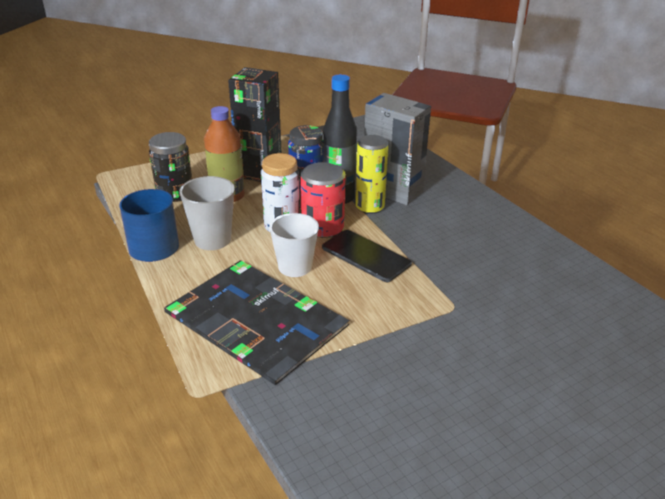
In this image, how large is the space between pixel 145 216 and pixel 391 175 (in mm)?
447

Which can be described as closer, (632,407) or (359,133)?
(632,407)

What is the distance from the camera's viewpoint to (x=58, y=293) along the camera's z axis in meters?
2.384

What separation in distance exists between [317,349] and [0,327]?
168.4 centimetres

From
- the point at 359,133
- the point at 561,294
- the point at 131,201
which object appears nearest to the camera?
the point at 561,294

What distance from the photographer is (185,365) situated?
0.918 metres

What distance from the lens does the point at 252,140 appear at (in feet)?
4.180

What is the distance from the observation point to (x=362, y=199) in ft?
3.994

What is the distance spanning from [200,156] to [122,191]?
0.623 feet

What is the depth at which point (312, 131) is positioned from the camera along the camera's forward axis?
1183mm

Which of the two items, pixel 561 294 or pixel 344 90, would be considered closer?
pixel 561 294

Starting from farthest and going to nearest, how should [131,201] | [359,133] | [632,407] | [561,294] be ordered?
[359,133], [131,201], [561,294], [632,407]

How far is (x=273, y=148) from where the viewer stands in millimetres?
1303

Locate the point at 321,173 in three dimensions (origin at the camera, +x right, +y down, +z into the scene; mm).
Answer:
(-19, -126, 1127)

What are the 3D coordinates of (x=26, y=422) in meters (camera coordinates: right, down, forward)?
(-0.861, 0.485, 1.917)

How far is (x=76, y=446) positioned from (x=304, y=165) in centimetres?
115.0

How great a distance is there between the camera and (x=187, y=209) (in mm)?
1091

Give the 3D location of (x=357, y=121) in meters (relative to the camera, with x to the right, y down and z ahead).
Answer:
(0.058, -0.293, 1.556)

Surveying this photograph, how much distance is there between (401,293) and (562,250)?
304 millimetres

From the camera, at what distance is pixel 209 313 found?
3.248 ft

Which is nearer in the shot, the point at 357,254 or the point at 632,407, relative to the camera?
the point at 632,407

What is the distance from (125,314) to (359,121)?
3.858 feet

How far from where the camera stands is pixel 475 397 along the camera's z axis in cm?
87.7
